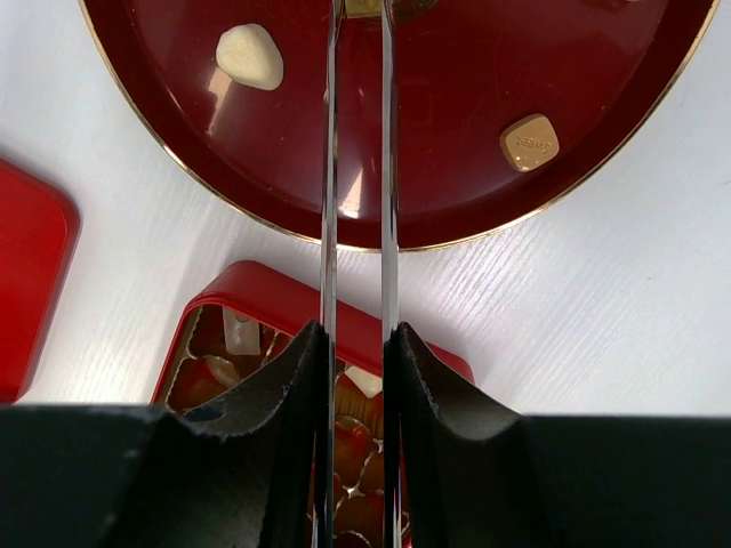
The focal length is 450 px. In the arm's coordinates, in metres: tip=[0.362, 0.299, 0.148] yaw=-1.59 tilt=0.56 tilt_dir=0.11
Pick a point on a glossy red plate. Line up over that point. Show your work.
Glossy red plate: pixel (486, 63)
Spot straight below the gripper: (377, 247)
Gap right in the image ≈ 0.054 m
Gap up in the image ≈ 0.096 m
Image right, in the arm's axes = (cos(yaw), sin(yaw)) = (cos(-1.59), sin(-1.59)) = (-0.019, -1.000)
Image up, in the arm's axes = (-sin(yaw), cos(yaw)) = (1.000, -0.019)
Move = gap right · image right + gap up · image up = 0.054 · (-0.019, -1.000) + 0.096 · (1.000, -0.019) = (0.095, -0.056) m
Goal = tip + move = (0.362, 0.299) + (0.095, -0.056) = (0.457, 0.243) m
Distance to move = √(0.095² + (-0.056)²) = 0.110 m
Already lined up (within 0.02 m)? 0.110 ≥ 0.02, so no
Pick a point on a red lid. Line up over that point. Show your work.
Red lid: pixel (39, 219)
Spot straight below the gripper: (377, 247)
Gap right in the image ≈ -0.214 m
Gap up in the image ≈ 0.007 m
Image right, in the arm's axes = (cos(yaw), sin(yaw)) = (cos(-1.59), sin(-1.59)) = (-0.019, -1.000)
Image up, in the arm's axes = (-sin(yaw), cos(yaw)) = (1.000, -0.019)
Move = gap right · image right + gap up · image up = -0.214 · (-0.019, -1.000) + 0.007 · (1.000, -0.019) = (0.011, 0.214) m
Goal = tip + move = (0.362, 0.299) + (0.011, 0.214) = (0.373, 0.513) m
Distance to move = √(0.011² + 0.214²) = 0.214 m
Already lined up (within 0.02 m)? 0.214 ≥ 0.02, so no
